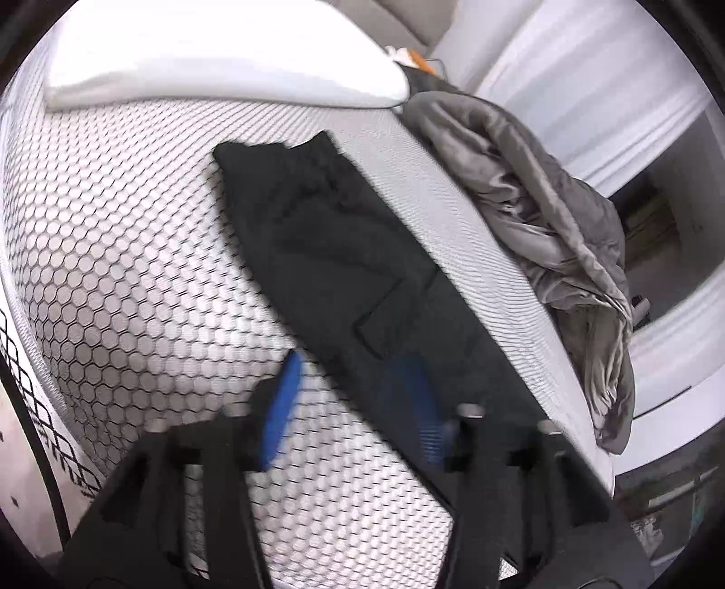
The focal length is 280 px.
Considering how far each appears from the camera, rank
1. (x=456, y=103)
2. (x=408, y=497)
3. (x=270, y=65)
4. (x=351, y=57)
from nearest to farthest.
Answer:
1. (x=408, y=497)
2. (x=270, y=65)
3. (x=351, y=57)
4. (x=456, y=103)

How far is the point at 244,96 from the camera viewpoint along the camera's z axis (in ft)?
0.810

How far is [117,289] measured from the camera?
0.348 feet

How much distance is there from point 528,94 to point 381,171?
172.7 centimetres

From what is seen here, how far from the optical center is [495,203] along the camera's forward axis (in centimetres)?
58.5

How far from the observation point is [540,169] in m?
0.471

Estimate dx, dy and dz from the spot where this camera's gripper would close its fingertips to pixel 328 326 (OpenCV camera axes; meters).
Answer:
(-0.017, -0.011, 0.046)

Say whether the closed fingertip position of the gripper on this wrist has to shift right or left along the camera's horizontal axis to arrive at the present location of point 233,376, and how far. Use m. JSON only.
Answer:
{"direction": "left", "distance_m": 0.065}

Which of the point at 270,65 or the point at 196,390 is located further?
the point at 270,65

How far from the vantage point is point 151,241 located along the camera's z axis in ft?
0.424

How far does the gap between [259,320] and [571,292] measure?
802mm

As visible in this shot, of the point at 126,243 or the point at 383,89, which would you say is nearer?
the point at 126,243

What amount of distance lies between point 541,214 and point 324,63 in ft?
1.863

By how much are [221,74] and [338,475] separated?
36.3 cm

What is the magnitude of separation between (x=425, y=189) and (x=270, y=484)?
0.466 metres

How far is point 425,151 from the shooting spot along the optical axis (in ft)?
1.925

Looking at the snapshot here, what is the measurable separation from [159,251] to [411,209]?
1.062ft

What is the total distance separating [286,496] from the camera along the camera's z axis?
4.55 inches

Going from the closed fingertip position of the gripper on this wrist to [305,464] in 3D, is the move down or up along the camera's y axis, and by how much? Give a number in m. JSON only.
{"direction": "down", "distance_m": 0.063}

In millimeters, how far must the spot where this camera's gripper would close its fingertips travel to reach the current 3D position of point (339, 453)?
67

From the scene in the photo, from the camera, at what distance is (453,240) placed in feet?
1.374

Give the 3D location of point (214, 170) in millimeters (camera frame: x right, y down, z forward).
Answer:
(-110, -94, 182)

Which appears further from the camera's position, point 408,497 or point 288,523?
point 408,497

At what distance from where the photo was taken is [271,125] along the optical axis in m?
0.263

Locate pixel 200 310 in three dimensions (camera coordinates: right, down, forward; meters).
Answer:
(-0.085, 0.011, 0.136)

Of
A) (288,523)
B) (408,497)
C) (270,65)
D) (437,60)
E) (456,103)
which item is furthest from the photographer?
(437,60)

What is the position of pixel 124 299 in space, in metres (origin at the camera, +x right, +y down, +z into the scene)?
(-0.120, 0.005, 0.107)
